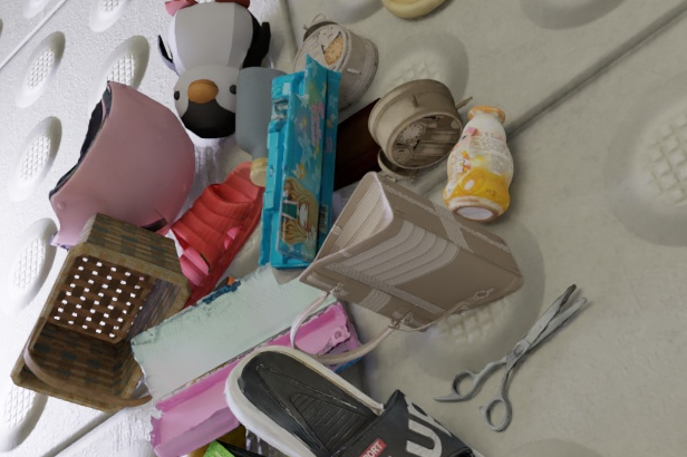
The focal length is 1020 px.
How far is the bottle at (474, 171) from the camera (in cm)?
97.9
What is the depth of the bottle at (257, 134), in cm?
126.9
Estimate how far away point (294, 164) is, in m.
1.089
